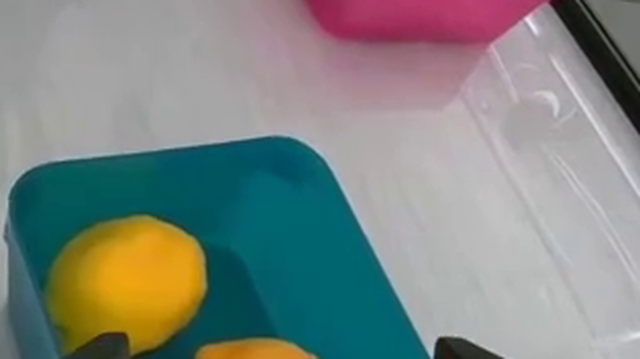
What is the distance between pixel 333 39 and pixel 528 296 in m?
0.20

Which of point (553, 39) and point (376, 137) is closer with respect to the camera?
point (376, 137)

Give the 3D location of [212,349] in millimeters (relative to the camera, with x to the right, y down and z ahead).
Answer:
(-39, 61, 232)

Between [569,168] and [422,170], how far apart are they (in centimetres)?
13.7

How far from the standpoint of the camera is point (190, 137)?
0.33m

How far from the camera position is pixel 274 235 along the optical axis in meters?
0.29

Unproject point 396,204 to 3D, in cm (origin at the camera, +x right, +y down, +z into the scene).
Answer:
(4.1, 1.5, 38.1)

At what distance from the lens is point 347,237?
25.7 cm

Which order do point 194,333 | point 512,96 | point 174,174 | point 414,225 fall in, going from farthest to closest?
1. point 512,96
2. point 414,225
3. point 194,333
4. point 174,174

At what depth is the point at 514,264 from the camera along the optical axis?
15.89 inches

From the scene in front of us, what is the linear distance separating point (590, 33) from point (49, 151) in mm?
477

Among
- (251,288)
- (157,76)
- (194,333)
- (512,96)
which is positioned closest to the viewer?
(194,333)

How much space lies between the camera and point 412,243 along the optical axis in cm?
37.1

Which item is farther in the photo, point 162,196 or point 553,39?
point 553,39

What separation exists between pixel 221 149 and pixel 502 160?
0.26m

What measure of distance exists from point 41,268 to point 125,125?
10.4cm

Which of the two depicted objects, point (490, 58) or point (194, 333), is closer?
point (194, 333)

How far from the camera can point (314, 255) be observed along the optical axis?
0.27 metres

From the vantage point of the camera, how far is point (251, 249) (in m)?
0.30

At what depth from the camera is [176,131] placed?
0.33m

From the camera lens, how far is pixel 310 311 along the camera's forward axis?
0.28 meters

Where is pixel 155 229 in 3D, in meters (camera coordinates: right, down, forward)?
(-0.058, 0.018, 0.228)

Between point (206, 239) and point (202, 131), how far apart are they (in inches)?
2.84
